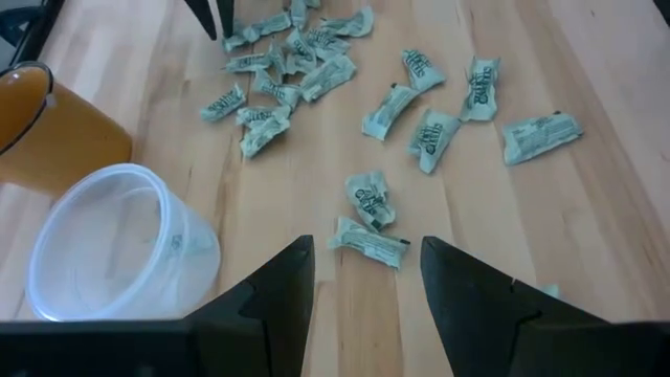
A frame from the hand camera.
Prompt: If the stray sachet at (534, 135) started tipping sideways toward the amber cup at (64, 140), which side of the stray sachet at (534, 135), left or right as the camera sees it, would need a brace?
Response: left

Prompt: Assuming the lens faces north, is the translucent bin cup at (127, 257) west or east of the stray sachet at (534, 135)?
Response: west

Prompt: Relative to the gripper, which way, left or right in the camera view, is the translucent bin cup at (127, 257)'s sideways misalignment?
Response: left

